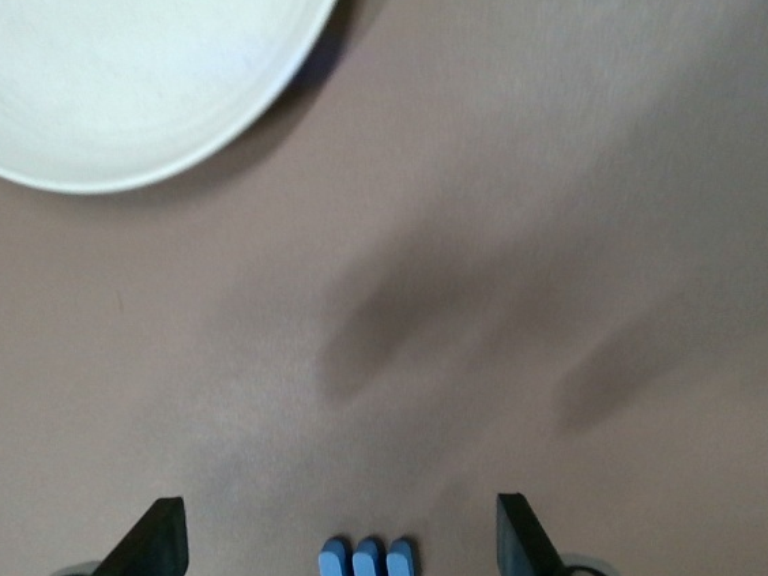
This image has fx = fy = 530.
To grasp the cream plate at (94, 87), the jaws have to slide left.
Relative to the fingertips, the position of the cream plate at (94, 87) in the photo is higher.
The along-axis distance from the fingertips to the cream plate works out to 39 mm.
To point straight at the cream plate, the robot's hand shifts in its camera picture up.
